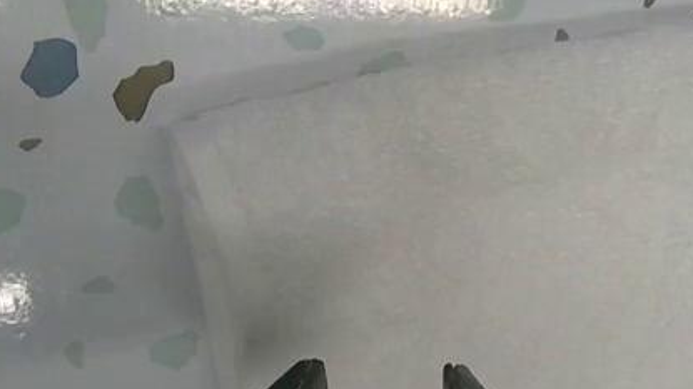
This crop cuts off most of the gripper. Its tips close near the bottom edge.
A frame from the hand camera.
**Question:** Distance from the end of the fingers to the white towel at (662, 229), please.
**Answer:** roughly 14.1 centimeters

